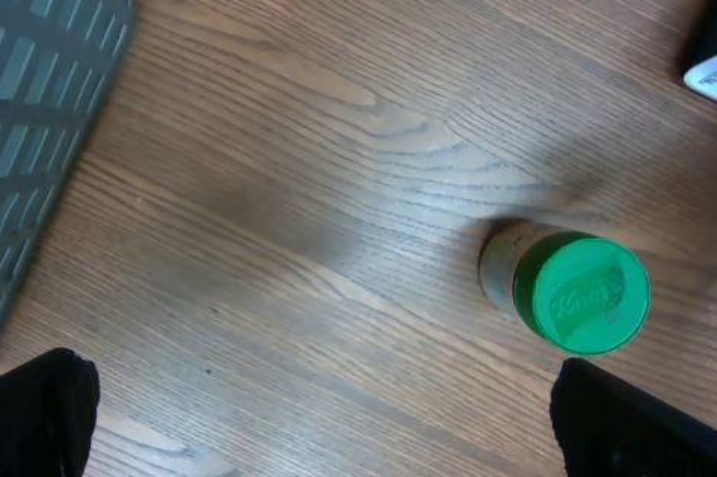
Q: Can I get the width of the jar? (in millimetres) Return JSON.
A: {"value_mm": 61}
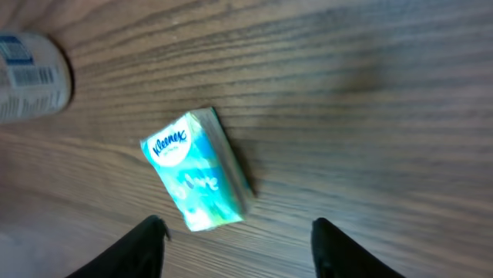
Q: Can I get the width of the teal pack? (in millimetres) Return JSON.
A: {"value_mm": 48}
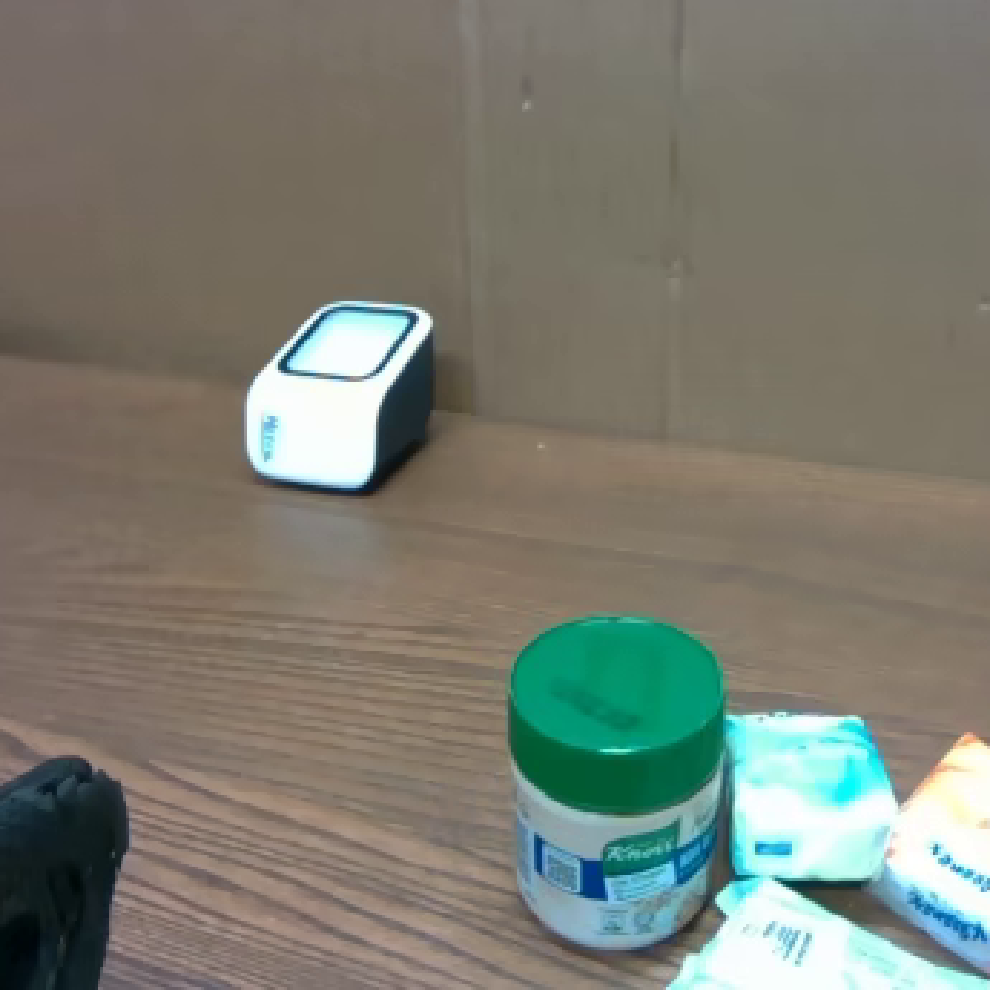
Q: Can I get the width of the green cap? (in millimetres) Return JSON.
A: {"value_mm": 60}
